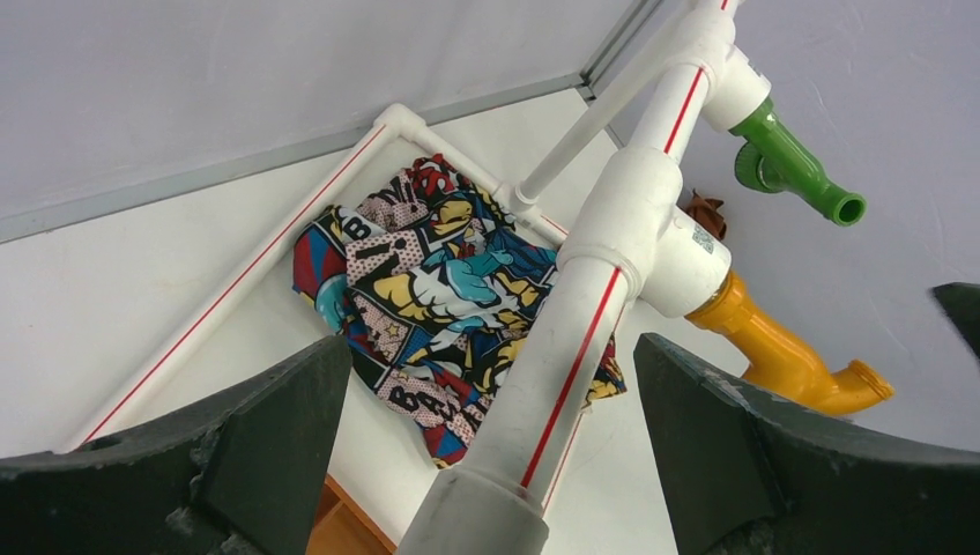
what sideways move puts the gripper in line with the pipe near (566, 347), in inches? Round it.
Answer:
1 in to the right to line up with the pipe near (566, 347).
